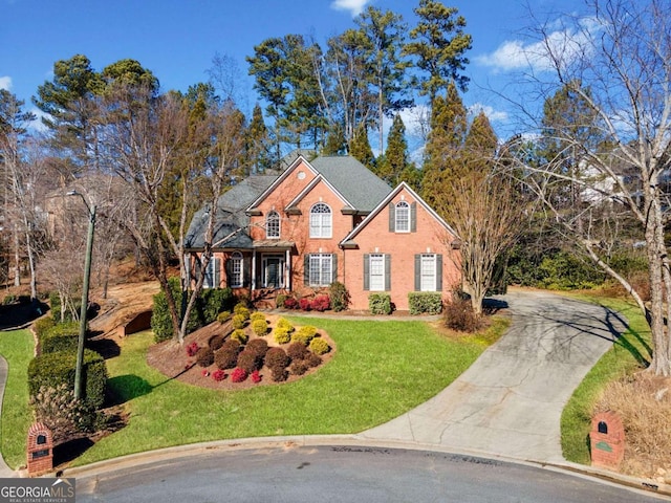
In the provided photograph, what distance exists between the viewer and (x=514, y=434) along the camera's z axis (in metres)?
11.5

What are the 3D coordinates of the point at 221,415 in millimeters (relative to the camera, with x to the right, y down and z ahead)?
(-3466, 4999, 13406)

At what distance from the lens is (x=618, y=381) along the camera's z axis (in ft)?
41.7

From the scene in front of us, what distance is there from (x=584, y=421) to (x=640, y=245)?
16523 millimetres

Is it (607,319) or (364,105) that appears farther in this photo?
(364,105)

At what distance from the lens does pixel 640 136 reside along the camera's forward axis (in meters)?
11.8

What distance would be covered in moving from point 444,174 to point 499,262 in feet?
26.7

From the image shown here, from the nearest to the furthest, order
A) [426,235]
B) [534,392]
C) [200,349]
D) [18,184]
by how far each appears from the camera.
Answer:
[534,392]
[200,349]
[426,235]
[18,184]

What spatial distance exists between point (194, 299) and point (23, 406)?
725 cm

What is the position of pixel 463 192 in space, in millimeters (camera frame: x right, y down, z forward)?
(5928, -2734, 20312)

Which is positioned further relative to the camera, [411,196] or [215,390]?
[411,196]

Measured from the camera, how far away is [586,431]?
37.0ft

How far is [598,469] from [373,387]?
6.69 meters

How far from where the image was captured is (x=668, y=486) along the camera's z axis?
8.79 meters

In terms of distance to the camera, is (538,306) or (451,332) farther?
(538,306)

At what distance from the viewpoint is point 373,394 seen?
14125 millimetres

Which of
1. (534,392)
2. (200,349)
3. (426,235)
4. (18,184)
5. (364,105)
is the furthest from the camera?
(364,105)

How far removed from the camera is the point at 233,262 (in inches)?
1018

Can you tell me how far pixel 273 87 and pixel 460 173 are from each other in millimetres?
29362

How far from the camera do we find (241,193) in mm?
28656

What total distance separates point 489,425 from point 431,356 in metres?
4.82

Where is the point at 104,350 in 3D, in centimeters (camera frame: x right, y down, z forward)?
(-1072, 459, 2041)

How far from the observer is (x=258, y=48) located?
51.4 metres
